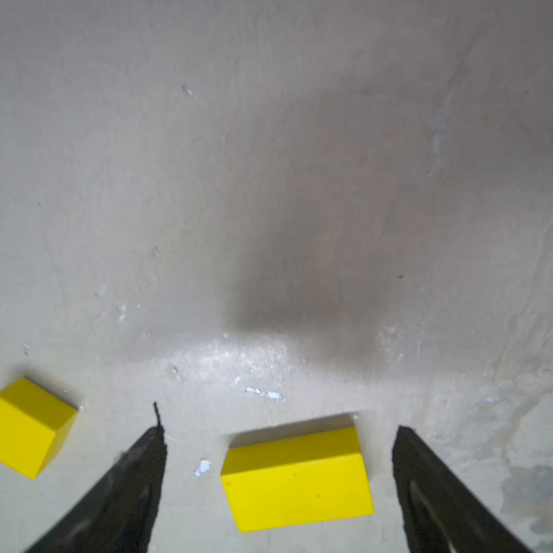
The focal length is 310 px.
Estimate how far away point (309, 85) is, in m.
0.109
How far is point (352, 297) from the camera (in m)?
0.125
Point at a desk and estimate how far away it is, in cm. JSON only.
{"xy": [272, 191], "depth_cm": 11.8}
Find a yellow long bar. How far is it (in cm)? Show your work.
Pixel: (297, 478)
Opposite edges: (227, 495), (365, 469)
Size in the image = √((365 - 227)² + (495 - 469)²) = 140 px
True size ≈ 6.0 cm
Distance from the camera = focal length × true size / size in the image = 310 × 6.0 / 140 = 13.3 cm
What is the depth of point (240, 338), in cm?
13.3
